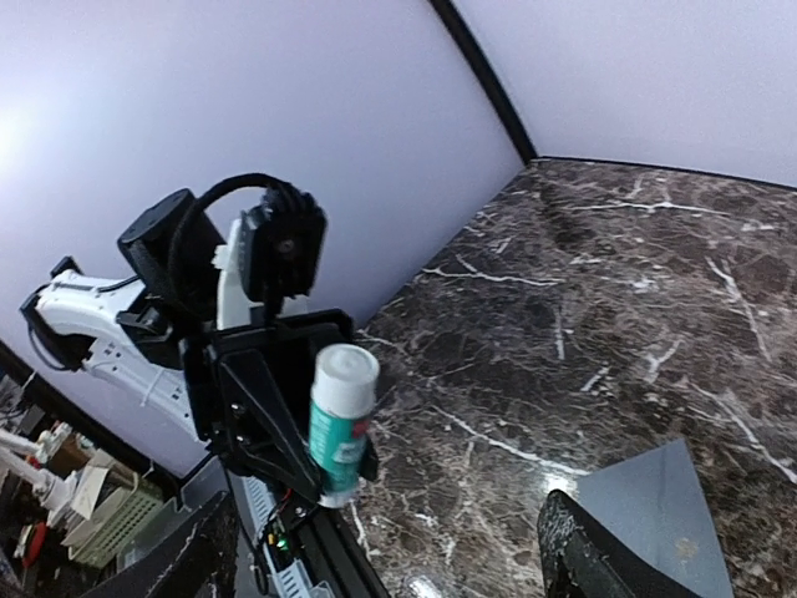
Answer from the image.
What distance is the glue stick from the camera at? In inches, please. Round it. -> 6 in.
